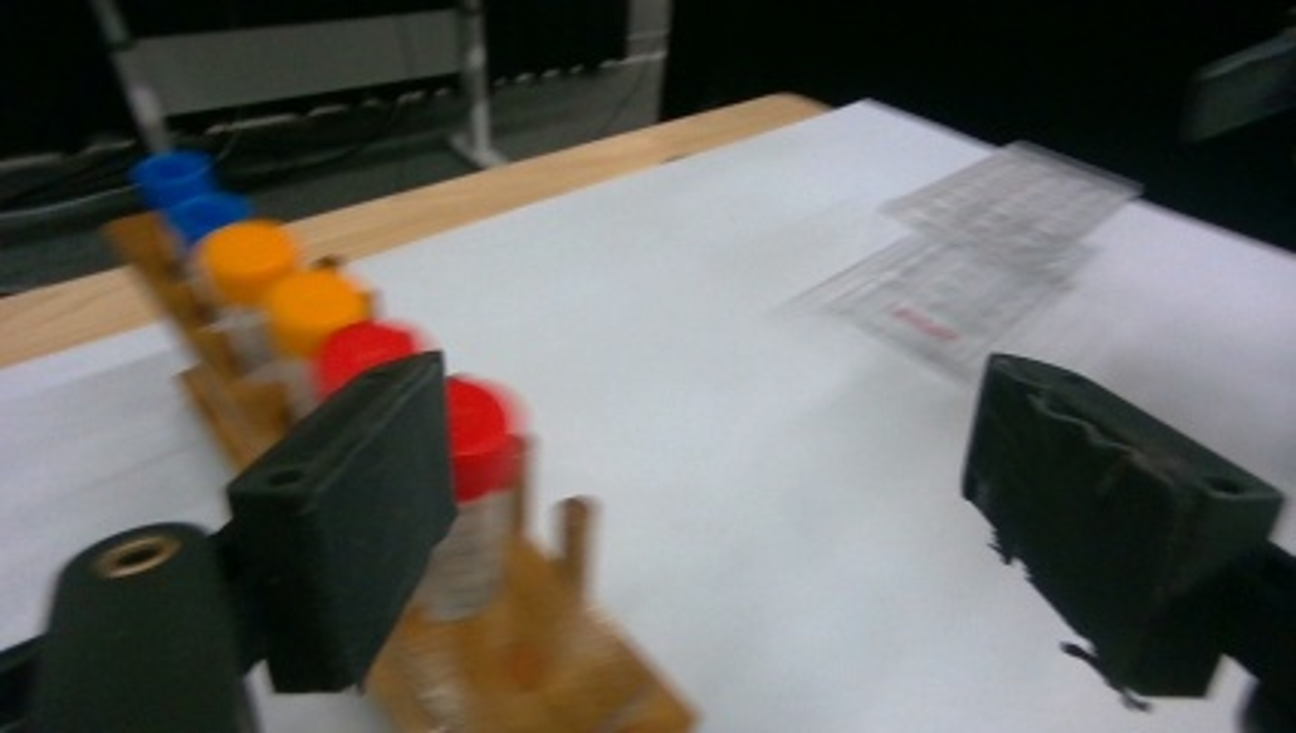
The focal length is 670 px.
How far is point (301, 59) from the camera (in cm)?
150.4
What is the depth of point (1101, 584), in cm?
7.0
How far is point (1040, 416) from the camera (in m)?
0.075
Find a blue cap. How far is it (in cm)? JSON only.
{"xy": [172, 175], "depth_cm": 19.2}
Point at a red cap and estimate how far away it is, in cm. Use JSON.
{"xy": [484, 450], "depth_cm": 10.4}
